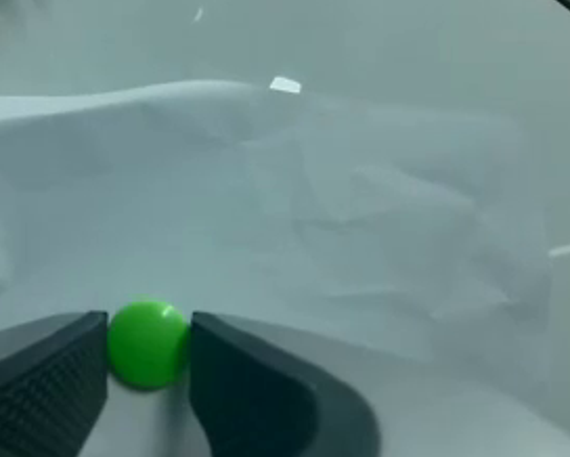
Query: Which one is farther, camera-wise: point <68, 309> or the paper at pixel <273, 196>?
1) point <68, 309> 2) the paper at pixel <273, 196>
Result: 2
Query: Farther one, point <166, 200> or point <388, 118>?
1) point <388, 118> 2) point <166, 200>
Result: 1
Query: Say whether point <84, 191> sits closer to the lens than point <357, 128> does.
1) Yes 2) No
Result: 1
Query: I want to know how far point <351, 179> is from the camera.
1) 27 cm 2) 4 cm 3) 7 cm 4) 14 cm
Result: 4
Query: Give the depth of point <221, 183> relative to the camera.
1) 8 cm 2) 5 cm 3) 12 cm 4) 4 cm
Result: 3
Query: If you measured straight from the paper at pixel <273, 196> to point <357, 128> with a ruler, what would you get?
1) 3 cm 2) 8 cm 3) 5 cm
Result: 3
